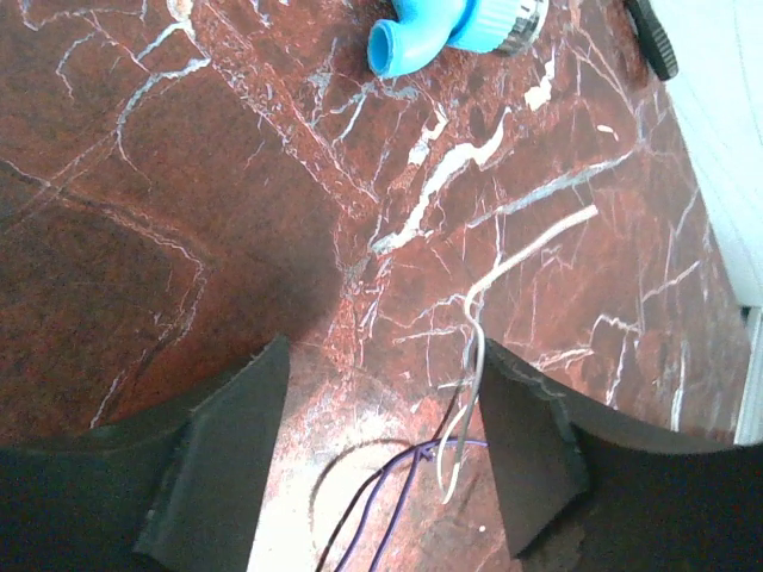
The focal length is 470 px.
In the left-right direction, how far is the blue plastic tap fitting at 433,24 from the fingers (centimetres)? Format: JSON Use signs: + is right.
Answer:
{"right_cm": 2.6}
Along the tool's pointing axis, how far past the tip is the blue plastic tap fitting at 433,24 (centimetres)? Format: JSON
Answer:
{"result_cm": 11.1}
